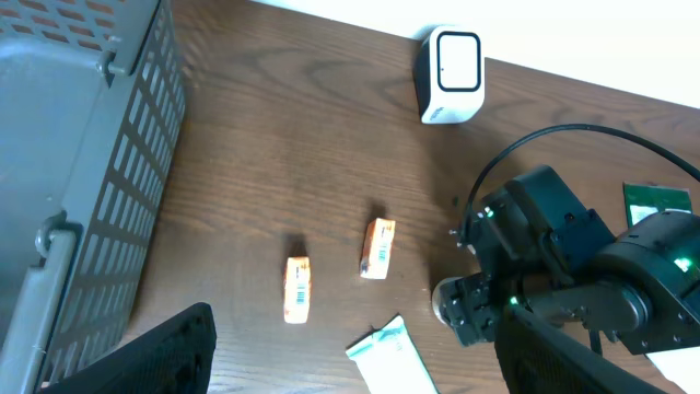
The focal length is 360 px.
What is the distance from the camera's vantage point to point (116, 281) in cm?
30.4

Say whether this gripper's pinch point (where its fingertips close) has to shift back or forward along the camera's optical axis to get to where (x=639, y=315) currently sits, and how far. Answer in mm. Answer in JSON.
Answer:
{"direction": "forward", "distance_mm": 108}

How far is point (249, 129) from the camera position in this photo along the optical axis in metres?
0.49

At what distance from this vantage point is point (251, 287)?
1.478ft

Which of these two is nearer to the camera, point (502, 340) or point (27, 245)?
point (502, 340)

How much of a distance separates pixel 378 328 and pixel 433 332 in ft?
0.26

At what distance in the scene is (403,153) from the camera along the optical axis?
0.54 meters

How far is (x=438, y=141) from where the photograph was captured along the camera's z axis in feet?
1.84

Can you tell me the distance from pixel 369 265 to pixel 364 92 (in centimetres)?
26.9

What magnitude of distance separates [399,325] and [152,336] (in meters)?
0.45

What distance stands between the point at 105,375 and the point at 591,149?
756 mm

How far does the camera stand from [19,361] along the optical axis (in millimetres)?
191

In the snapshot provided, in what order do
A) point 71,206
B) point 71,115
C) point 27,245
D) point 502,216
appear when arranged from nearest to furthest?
point 71,206, point 502,216, point 27,245, point 71,115

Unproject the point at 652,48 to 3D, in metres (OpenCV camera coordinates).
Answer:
(0.482, -0.239, 0.565)

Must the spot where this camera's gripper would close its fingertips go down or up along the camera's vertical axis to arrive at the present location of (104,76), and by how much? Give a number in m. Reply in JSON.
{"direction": "up", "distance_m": 0.120}

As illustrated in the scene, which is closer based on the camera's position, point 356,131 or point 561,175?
point 356,131

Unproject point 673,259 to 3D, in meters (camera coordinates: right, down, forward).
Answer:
(0.191, 0.037, 0.209)

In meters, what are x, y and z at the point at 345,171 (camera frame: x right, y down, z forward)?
(-0.010, -0.037, 0.515)

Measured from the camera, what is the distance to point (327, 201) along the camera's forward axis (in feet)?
1.64

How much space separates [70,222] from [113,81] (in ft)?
0.34

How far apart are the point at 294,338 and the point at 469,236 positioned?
251mm

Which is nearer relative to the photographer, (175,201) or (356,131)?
(175,201)

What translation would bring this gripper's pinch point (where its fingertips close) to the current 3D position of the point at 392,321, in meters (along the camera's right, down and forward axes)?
(0.055, 0.135, 0.387)

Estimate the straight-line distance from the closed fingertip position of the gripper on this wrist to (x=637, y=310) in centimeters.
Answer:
20.1

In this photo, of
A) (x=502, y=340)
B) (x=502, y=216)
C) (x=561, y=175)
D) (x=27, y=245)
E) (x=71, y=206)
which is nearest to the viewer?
(x=502, y=340)

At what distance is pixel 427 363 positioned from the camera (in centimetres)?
48.4

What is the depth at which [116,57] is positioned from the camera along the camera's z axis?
25.3cm
